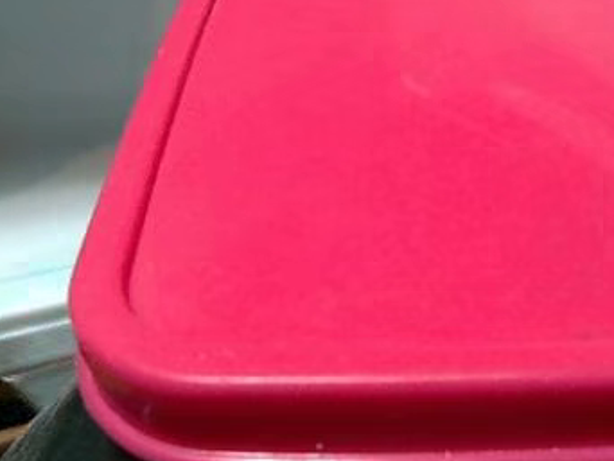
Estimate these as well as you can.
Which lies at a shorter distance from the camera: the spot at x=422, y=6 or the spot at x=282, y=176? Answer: the spot at x=282, y=176
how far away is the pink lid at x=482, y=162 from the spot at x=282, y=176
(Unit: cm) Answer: 1.8 centimetres
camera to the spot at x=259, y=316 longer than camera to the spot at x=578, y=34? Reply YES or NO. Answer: NO
